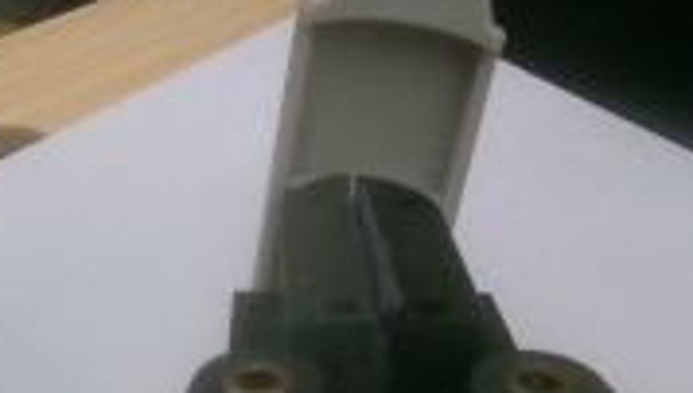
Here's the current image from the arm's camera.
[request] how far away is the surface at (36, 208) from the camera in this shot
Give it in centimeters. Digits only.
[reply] 32.2
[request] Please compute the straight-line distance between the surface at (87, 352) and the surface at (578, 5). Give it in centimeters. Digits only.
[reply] 63.6
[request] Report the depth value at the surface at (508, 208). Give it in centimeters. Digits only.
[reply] 39.0
